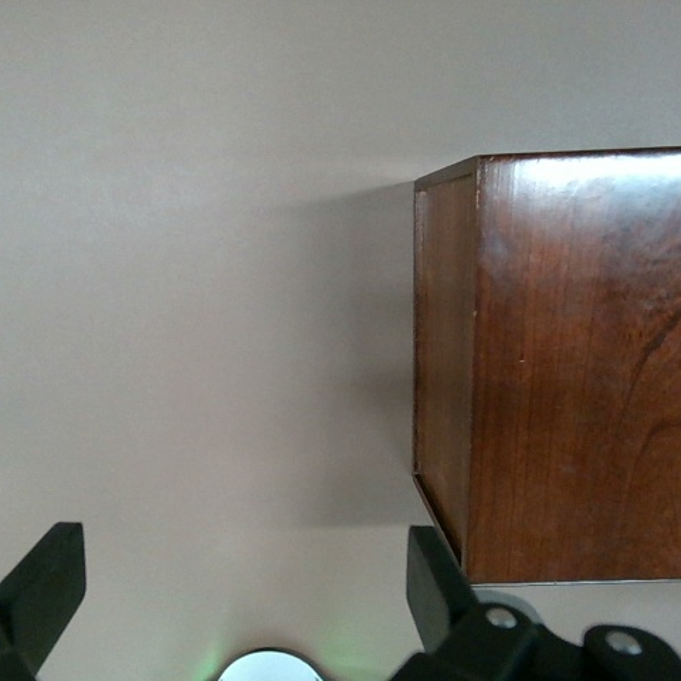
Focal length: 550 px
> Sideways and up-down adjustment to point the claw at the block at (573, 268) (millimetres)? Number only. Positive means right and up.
[227, 98]
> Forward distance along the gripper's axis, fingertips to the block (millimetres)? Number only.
249
